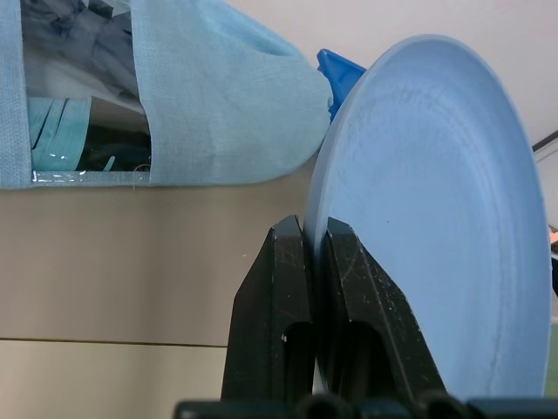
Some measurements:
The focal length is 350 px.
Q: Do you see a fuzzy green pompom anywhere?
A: no
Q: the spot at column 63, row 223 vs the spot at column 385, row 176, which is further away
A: spot at column 63, row 223
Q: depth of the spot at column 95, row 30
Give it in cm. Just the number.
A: 29.8
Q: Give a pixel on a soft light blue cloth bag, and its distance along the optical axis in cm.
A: column 209, row 105, 32.2 centimeters
